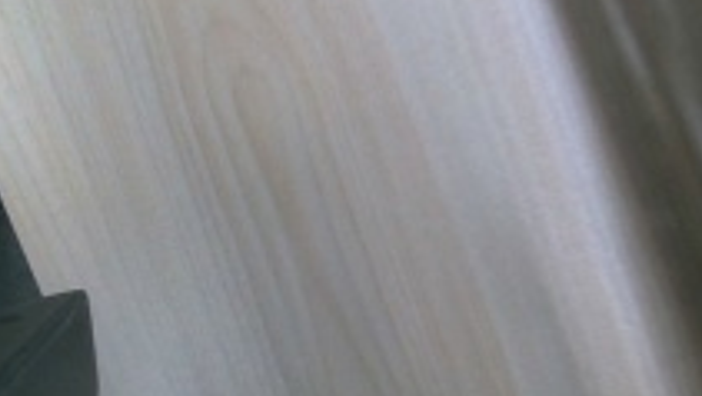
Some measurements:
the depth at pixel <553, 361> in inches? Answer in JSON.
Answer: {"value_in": 6.9}
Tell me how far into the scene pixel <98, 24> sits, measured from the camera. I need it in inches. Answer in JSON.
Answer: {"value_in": 7.4}
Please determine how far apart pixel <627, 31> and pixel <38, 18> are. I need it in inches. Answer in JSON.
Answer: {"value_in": 5.7}
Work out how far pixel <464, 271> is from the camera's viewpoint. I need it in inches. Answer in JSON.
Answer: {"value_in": 7.0}
